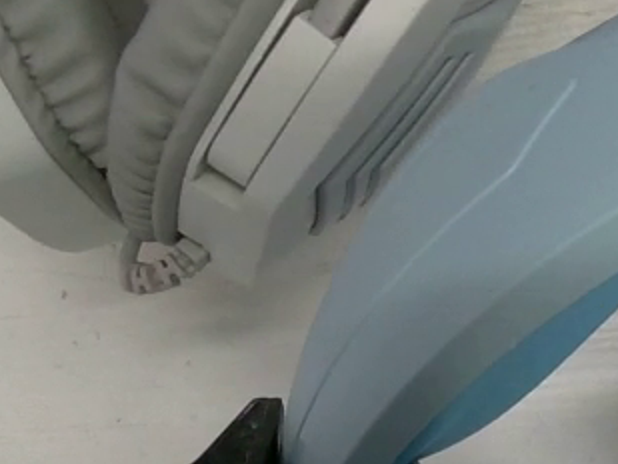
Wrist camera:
Operator: Depth to pixel (609, 325), please. (in centimetres)
Robot: 23.4 cm
Operator: Depth to pixel (13, 289), please. (in centimetres)
Robot: 26.7 cm
Operator: Depth to pixel (401, 321), please. (in centimetres)
Robot: 9.2 cm
Operator: Depth to pixel (3, 357), please. (in centimetres)
Robot: 27.3 cm
Operator: Depth to pixel (89, 181), please. (in centimetres)
Robot: 17.3 cm
Operator: Depth to pixel (509, 269), please. (in centimetres)
Robot: 8.3 cm
